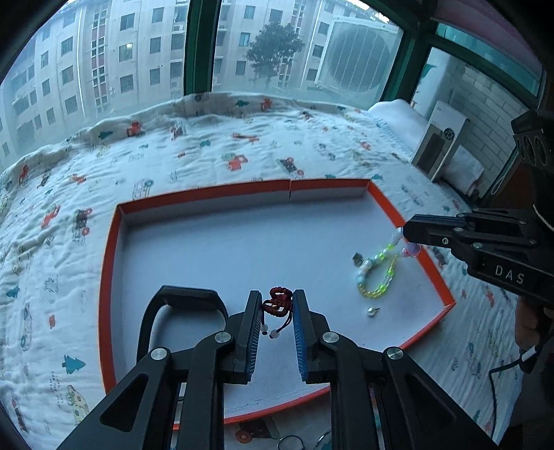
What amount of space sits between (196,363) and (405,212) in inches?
12.48

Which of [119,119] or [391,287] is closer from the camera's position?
[391,287]

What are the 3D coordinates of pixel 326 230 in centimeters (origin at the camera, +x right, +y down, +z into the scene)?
(5.2, -1.1, 22.3)

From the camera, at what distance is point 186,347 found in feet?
0.429

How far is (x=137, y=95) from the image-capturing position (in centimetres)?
27.3

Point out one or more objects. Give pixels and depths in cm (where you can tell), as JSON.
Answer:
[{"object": "dark red braided bracelet", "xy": [277, 305]}, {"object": "orange-rimmed tray", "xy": [112, 249], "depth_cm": 14.2}, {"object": "white box", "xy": [438, 142], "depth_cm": 31.5}, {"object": "colourful bead bracelet", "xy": [376, 275]}, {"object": "dark charm", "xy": [357, 258], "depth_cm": 20.5}, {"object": "black band", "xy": [184, 305]}]

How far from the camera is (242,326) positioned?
3.47 inches

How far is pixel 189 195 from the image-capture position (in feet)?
0.627

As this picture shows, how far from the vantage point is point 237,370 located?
2.57 inches

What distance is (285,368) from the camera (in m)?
0.134

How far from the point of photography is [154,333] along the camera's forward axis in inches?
5.16

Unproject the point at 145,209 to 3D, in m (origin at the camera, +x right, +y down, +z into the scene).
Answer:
(-0.130, -0.030, 0.179)

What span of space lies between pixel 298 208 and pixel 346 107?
0.447 meters

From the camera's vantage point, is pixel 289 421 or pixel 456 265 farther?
pixel 456 265

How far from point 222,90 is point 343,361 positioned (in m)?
0.483

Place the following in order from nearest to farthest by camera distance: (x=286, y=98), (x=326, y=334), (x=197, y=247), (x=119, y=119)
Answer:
(x=326, y=334) < (x=197, y=247) < (x=119, y=119) < (x=286, y=98)

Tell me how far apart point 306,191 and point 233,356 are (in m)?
0.199

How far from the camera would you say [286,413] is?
11.3cm
